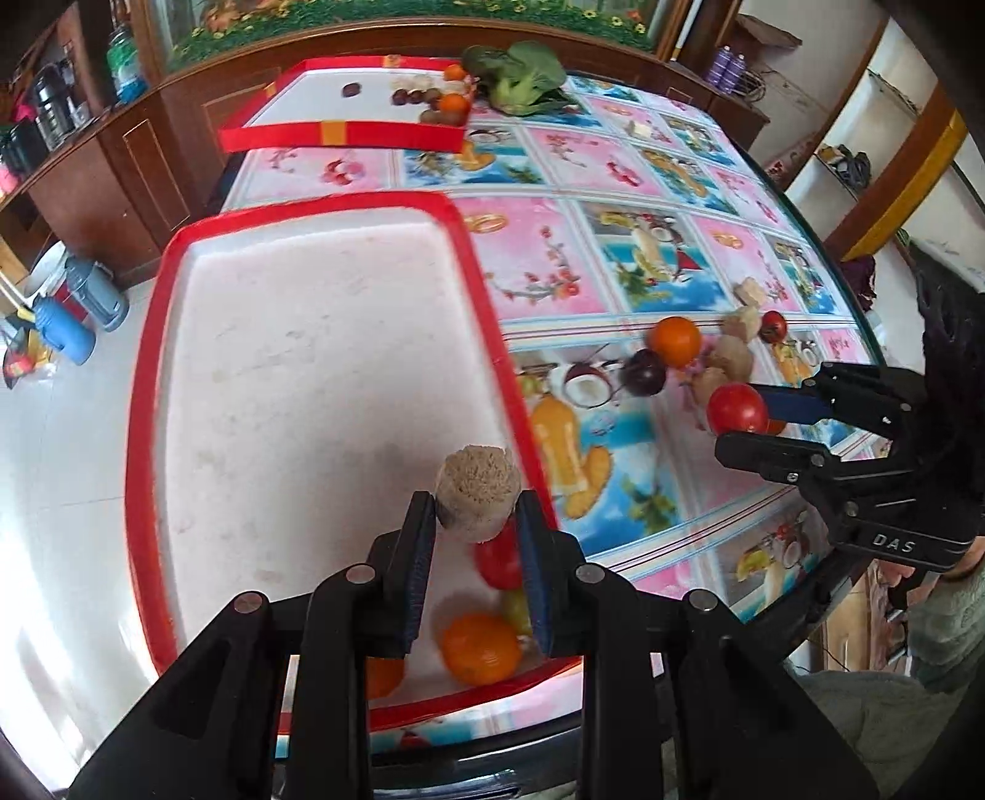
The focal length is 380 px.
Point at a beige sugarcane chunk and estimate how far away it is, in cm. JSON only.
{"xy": [477, 488], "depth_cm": 10.9}
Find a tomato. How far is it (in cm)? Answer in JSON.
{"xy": [497, 557], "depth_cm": 15.4}
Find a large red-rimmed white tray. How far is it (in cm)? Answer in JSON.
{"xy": [307, 344], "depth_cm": 20.1}
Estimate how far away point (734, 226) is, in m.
0.339
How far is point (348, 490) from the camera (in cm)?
17.5
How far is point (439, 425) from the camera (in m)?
0.198
